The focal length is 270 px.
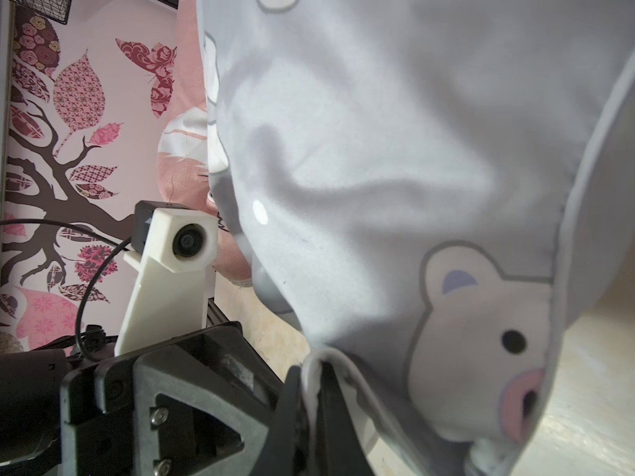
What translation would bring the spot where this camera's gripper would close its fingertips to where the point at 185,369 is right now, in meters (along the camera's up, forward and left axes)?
(-0.009, 0.030, 0.061)

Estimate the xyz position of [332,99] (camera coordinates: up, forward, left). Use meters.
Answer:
(0.041, 0.083, -0.005)

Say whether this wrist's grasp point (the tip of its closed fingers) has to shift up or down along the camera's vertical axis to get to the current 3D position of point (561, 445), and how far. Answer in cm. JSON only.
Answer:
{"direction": "down", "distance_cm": 5.2}

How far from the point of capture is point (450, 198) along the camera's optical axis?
7.5 cm

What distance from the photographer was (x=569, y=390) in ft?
0.463

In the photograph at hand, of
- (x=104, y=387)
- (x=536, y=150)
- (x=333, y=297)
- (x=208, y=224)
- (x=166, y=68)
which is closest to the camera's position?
(x=536, y=150)

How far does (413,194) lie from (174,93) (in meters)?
0.413

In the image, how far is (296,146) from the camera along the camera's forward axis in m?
0.096

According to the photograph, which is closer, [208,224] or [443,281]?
[443,281]

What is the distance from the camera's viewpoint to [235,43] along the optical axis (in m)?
0.112

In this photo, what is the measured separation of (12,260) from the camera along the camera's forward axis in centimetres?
53.9

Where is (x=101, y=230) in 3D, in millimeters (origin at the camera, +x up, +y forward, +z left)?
(16, 616, 506)

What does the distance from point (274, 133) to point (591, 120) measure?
94mm

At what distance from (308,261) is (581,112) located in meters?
0.086

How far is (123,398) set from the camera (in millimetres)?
128

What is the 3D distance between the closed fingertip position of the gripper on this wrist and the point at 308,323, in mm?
20

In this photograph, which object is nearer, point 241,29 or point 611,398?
point 241,29

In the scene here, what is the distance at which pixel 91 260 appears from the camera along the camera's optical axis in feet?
2.002

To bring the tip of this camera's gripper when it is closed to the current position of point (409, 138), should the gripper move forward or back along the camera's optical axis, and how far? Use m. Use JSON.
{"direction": "back", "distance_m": 0.022}

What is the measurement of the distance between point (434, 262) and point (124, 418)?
0.157m

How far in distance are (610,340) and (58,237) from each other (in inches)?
32.94

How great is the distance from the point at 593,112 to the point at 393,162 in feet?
0.164

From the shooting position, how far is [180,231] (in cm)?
15.3

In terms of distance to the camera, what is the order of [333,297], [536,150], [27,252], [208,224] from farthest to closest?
1. [27,252]
2. [208,224]
3. [333,297]
4. [536,150]

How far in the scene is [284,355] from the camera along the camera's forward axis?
15.32 inches

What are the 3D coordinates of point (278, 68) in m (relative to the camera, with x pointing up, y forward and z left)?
(0.057, 0.095, 0.014)
